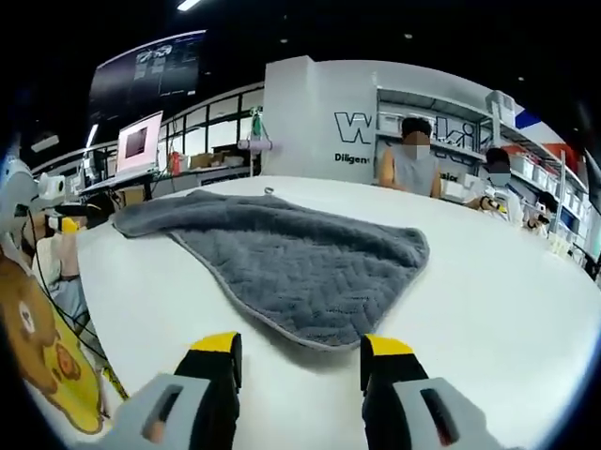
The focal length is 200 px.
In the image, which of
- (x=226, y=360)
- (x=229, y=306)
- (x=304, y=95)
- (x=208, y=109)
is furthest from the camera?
(x=208, y=109)

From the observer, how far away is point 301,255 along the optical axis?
24.8 cm

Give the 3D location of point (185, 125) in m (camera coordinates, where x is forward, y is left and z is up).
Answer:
(3.886, 3.072, 3.080)

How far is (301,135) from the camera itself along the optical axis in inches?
99.69

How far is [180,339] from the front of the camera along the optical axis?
125 mm

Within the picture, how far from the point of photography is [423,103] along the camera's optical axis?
5.292 feet

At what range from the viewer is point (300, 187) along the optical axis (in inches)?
31.26

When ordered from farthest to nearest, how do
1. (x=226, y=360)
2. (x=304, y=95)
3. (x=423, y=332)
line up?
(x=304, y=95)
(x=423, y=332)
(x=226, y=360)

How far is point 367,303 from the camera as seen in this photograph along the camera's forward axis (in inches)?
6.56

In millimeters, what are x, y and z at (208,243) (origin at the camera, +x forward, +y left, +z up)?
(272, 138, -3)

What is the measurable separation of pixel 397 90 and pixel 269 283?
7.939ft

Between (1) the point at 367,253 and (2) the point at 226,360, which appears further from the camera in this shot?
(1) the point at 367,253

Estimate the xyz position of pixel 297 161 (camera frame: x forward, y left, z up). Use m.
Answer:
(2.695, 0.065, 1.152)

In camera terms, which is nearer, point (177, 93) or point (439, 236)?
point (439, 236)

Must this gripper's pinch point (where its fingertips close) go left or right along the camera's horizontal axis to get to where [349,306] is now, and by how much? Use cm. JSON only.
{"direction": "right", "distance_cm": 3.1}

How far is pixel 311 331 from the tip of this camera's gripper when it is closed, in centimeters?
1.6

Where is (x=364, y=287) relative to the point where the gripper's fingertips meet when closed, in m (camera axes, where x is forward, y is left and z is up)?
(0.061, -0.052, 0.009)

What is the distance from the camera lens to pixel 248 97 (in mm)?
3074

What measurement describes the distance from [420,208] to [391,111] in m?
2.167

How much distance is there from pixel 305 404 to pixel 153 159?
34.37 inches

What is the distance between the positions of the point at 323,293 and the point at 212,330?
106 mm

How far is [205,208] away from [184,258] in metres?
0.121

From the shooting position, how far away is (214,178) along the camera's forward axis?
7.359 ft

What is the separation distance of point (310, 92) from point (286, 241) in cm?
290.2

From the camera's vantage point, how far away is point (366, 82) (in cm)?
194.8

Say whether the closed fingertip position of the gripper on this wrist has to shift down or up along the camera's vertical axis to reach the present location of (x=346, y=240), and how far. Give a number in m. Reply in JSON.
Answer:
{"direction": "up", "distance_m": 0.056}

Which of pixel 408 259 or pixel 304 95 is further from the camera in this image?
pixel 304 95
